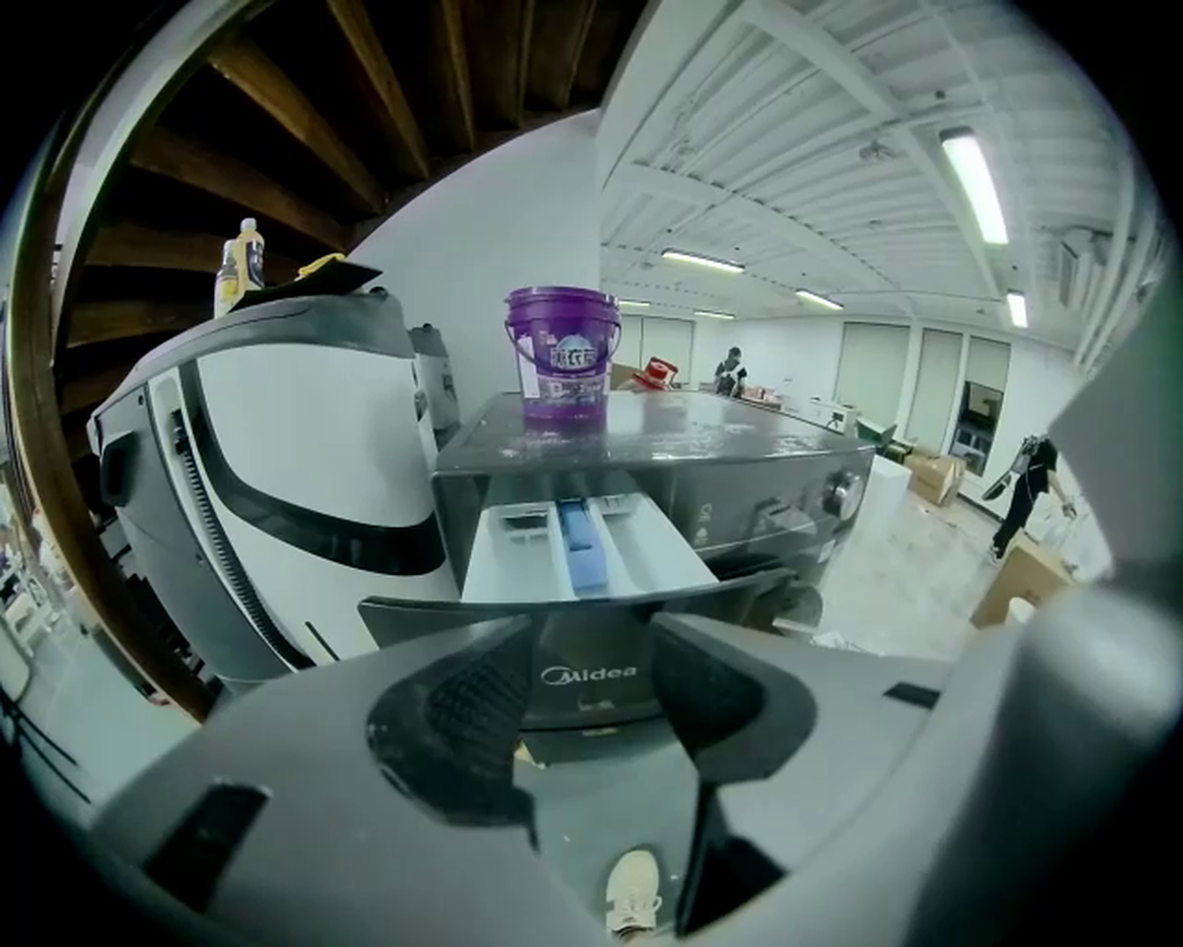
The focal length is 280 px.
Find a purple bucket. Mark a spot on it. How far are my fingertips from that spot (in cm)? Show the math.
Where the fingertips would meet: pixel (607, 604), depth: about 11.0 cm
Purple bucket: pixel (564, 330), depth: about 34.3 cm
Ahead = object depth - fingertip depth = 34.3 - 11.0 = 23.3 cm
Right of the fingertips: about -3.9 cm
Down from the fingertips: about -24.8 cm
Straight-line distance = sqrt(ahead^2 + right^2 + down^2) = sqrt(23.3^2 + (-3.9)^2 + (-24.8)^2) = 34.3 cm
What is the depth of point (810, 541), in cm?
32.7
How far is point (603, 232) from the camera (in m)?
3.051
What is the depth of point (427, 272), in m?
1.196
